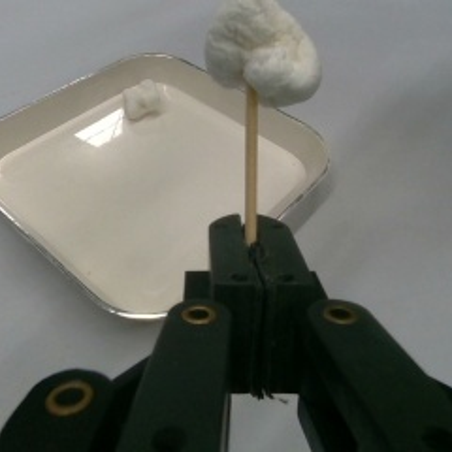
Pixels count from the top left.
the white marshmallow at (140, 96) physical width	2.1 cm
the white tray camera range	21.6 cm
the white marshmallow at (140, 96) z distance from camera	24.3 cm
